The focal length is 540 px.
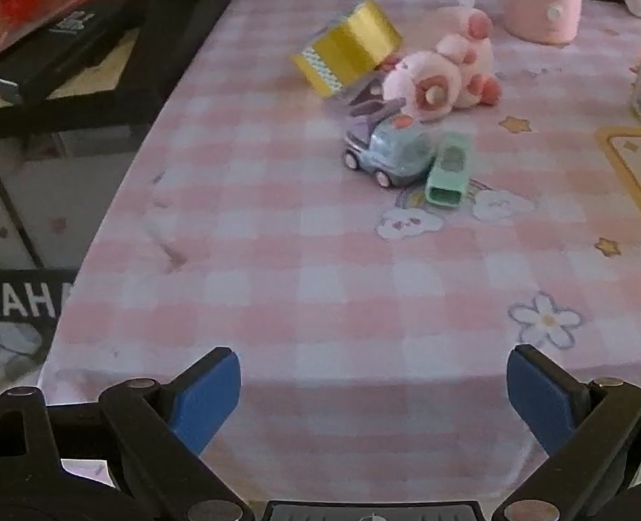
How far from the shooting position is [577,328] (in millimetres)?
261

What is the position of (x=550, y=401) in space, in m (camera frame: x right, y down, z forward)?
(0.049, 0.031, 0.107)

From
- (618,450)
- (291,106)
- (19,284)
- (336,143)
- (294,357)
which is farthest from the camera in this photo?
(19,284)

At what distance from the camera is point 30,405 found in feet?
0.28

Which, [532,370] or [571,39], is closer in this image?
[532,370]

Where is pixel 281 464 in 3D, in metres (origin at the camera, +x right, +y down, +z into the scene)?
(-0.025, 0.121, 0.305)

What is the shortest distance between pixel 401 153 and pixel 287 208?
0.08 meters

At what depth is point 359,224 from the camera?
0.33 m

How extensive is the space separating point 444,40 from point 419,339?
0.23m

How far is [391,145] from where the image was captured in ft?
1.09

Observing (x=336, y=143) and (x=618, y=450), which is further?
(x=336, y=143)

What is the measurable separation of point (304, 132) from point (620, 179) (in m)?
0.24

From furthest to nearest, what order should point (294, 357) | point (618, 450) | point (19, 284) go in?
1. point (19, 284)
2. point (294, 357)
3. point (618, 450)

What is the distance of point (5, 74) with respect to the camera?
444 mm

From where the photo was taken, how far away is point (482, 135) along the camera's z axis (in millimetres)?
390

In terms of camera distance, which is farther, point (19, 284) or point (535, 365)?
point (19, 284)

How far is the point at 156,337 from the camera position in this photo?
27.8cm

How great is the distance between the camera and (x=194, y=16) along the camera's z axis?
1.763 ft

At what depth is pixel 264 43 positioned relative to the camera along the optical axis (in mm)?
534

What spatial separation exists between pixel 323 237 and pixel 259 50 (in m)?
0.29

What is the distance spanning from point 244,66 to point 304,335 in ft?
1.07

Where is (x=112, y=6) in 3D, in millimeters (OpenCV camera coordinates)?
(-229, -264, 503)

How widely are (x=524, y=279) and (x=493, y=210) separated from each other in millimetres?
60
